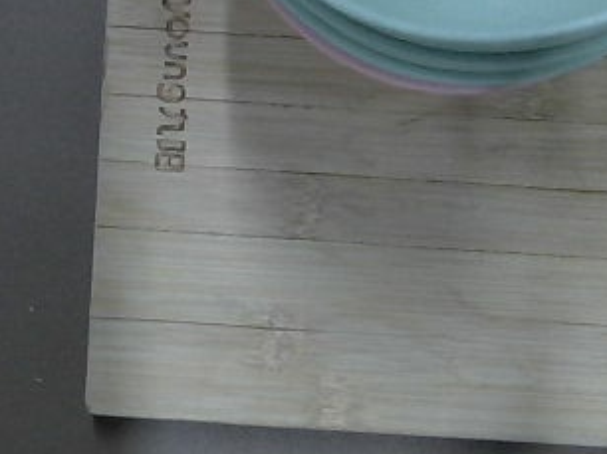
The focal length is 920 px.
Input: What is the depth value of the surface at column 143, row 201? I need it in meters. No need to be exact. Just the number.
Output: 0.31
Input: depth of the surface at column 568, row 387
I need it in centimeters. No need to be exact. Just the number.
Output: 32
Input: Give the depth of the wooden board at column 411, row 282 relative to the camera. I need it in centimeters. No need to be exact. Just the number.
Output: 32
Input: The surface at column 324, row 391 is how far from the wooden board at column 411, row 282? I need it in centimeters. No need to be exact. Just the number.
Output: 5
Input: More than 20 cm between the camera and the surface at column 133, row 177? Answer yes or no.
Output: Yes.
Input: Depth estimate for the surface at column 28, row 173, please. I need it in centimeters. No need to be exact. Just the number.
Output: 32
